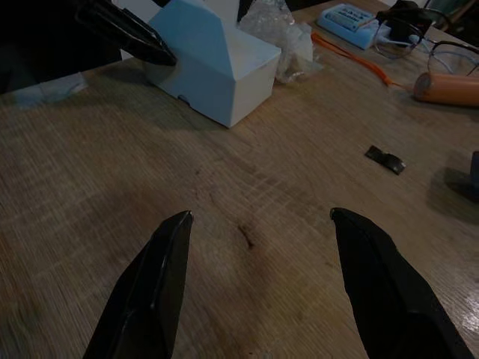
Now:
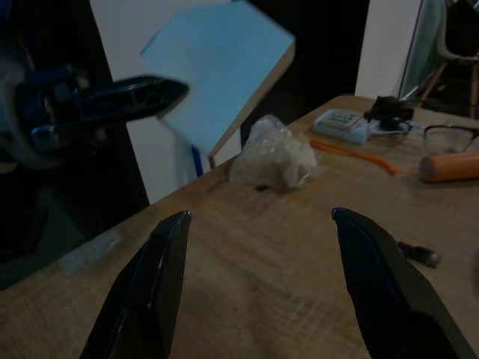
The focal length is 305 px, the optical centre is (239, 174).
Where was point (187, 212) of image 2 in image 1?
on the gripper
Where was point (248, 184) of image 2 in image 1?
hidden
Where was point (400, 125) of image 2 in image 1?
[410, 36]
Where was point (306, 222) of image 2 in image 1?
[287, 110]
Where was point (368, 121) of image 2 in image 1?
[379, 24]
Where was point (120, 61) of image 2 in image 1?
out of view
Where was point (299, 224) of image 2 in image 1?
[279, 111]
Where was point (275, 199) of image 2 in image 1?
hidden
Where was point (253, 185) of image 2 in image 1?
hidden
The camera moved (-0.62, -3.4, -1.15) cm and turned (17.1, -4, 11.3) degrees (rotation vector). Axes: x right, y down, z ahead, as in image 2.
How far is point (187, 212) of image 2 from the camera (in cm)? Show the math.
Match in image 1: it moves with the camera, so can't triangulate
Depth by eye ≈ 10.8 cm
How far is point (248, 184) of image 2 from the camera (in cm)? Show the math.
Match in image 1: hidden, so can't triangulate
Depth by eye ≈ 38.9 cm
